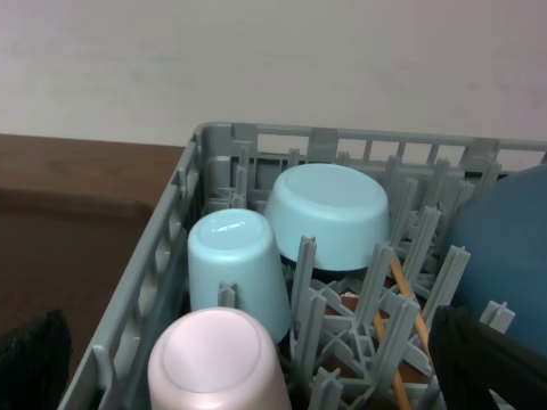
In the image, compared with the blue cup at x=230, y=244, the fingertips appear lower.
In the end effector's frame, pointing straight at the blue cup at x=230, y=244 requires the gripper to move down.
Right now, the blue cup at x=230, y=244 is 13 centimeters from the gripper tips.
